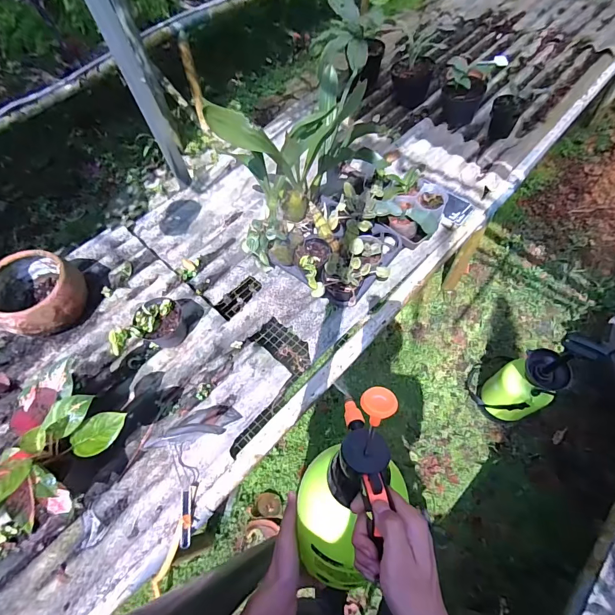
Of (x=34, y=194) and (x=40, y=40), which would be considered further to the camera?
(x=34, y=194)

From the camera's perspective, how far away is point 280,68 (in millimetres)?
2326

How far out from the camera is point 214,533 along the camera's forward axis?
1209mm

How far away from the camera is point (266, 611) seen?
39.3cm

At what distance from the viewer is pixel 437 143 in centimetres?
133.7

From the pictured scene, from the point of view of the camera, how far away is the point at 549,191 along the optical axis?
1.820 meters

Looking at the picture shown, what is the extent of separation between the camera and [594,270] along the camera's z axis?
5.314ft

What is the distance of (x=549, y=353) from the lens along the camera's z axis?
3.672ft

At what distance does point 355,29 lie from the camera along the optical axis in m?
1.343

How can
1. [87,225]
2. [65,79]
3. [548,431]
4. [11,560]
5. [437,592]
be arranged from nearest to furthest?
1. [437,592]
2. [11,560]
3. [548,431]
4. [65,79]
5. [87,225]

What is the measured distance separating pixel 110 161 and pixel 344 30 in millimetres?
1444

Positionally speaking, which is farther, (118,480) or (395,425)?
(395,425)

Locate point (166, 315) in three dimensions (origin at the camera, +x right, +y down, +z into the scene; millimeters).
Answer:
(-391, 23, 1018)

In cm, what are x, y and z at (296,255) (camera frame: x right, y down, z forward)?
(-3.1, -14.8, 105.2)

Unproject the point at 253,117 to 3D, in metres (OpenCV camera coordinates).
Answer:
(-0.310, -1.097, 2.147)

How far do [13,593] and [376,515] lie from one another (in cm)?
94.5

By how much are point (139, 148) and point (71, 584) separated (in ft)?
6.650

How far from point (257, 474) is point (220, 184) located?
1.093m

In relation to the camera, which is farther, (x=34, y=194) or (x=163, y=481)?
(x=34, y=194)

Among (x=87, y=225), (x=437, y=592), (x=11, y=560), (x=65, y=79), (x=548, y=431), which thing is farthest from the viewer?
(x=87, y=225)

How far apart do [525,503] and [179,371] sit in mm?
1245

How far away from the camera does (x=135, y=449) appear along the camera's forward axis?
0.936m

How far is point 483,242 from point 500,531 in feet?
4.134
